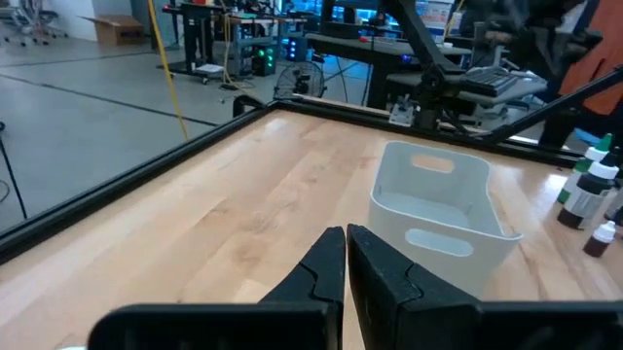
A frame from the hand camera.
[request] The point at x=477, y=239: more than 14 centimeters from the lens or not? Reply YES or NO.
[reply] YES
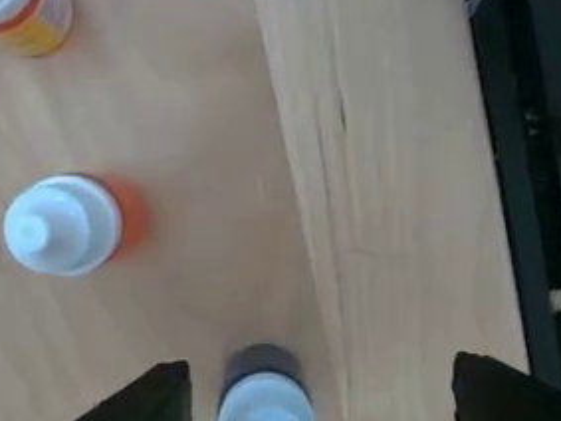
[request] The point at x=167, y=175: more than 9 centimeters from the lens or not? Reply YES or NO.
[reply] YES
